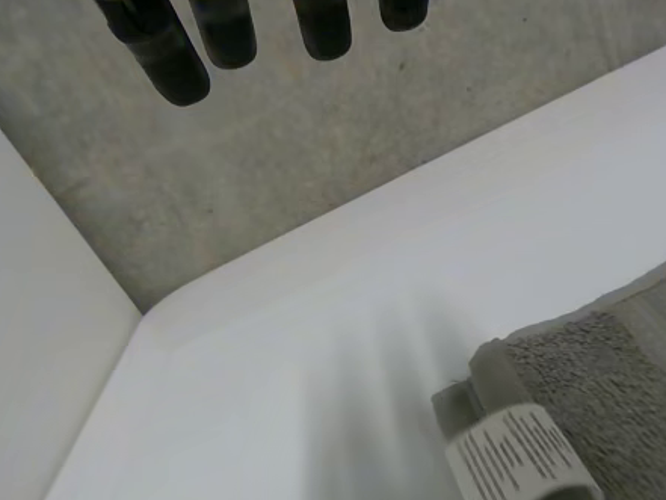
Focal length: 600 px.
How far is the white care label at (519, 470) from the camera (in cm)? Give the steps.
Physical span ≈ 3.4 cm
Opposite edges: (463, 494), (572, 449)
Span in pixels = √((572 - 463)² + (494 - 449)²) = 118 px
Depth = focal length · physical span / span in pixels = 600 · 3.4 / 118 = 17.3 cm
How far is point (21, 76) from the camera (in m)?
0.528
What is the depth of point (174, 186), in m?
0.585
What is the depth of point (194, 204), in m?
0.595
